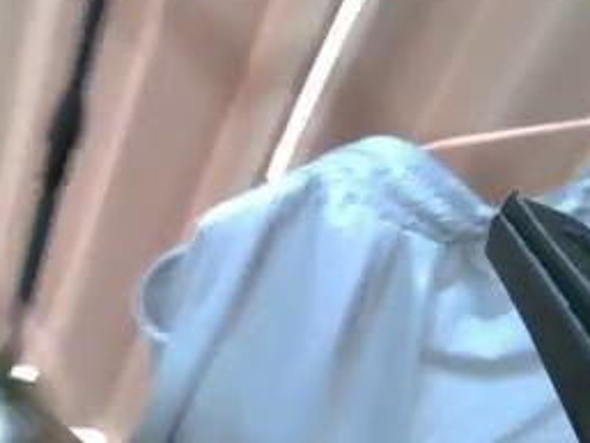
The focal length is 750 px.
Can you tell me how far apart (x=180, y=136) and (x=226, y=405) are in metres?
0.388

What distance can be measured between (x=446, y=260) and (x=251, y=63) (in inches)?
14.27

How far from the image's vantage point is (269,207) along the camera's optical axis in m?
0.423

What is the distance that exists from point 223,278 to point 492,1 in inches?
13.34

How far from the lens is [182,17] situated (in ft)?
2.459

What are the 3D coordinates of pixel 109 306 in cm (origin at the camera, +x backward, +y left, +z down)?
(-99.0, 25.3, 11.6)

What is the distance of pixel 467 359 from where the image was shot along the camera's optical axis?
1.675 ft

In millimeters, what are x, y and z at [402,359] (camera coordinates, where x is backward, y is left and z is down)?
(-484, -66, 87)

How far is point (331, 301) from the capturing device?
1.462 ft

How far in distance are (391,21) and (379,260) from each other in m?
0.307

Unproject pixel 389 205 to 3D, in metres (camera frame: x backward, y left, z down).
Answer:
(-0.415, -0.049, -0.008)

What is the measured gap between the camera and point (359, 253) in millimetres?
427

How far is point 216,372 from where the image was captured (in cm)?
50.0

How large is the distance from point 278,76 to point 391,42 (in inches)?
4.58

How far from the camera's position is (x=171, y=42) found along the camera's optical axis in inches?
30.18

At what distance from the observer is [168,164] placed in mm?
844

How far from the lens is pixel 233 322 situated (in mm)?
473
